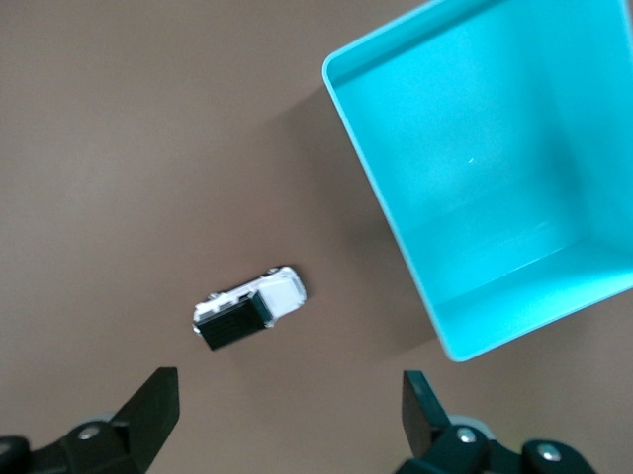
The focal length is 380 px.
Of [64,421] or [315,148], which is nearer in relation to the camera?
[315,148]

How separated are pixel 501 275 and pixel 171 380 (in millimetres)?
436

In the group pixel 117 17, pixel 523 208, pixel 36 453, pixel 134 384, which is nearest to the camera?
pixel 36 453

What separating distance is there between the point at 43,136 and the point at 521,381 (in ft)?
2.166

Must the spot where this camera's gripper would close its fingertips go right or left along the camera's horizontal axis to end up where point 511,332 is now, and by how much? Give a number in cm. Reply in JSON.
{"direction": "right", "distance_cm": 20.7}

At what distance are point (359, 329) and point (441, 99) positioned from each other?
289 millimetres

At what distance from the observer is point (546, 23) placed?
38.2 cm

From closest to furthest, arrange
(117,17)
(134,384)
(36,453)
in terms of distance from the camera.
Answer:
(36,453), (117,17), (134,384)

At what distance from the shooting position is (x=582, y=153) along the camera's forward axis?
42.2 cm

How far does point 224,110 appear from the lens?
40.8 centimetres

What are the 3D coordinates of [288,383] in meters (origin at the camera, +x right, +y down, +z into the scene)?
(-0.040, 0.192, 0.506)

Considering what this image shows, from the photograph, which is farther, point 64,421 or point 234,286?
point 64,421

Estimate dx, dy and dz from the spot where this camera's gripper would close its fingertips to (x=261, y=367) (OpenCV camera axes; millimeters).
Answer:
(-64, 109, 334)

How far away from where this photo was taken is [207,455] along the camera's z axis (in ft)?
1.750

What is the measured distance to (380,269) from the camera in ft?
1.527

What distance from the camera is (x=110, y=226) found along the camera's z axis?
1.436ft

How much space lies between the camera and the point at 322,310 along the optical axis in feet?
1.569

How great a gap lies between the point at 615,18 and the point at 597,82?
0.059m

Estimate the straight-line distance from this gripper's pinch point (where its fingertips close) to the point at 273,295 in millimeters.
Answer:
273

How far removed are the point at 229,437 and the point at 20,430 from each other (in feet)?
0.909

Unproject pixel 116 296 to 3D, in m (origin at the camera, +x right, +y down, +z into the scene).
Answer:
(-0.246, 0.071, 0.462)

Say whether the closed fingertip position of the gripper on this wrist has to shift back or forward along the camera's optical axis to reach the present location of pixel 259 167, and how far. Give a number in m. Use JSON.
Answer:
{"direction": "forward", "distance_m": 0.262}

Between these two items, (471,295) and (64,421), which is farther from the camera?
(64,421)

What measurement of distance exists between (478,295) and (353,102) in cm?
27.3

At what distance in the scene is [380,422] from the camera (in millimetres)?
528

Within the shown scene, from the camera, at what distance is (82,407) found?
50.3 centimetres

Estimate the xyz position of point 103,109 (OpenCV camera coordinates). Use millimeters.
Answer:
(-229, -138, 402)
